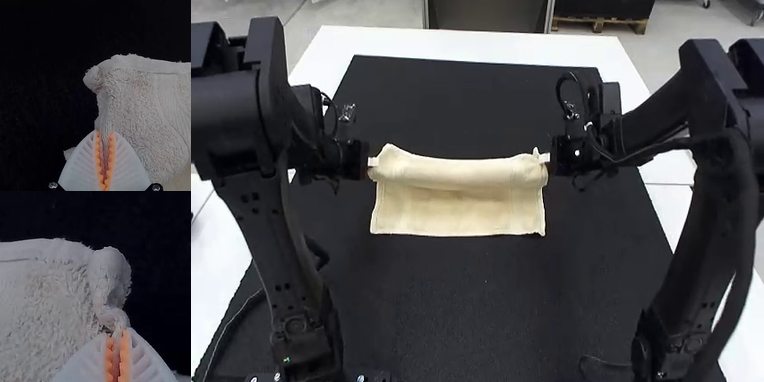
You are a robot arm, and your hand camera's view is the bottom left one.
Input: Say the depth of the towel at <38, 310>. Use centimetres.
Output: 16.4 cm
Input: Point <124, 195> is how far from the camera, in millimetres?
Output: 243 mm
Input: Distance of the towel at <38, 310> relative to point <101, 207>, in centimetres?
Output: 10.3 cm
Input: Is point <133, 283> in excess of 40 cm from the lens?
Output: no
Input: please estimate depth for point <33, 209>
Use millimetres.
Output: 266 mm
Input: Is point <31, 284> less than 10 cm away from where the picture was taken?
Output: no
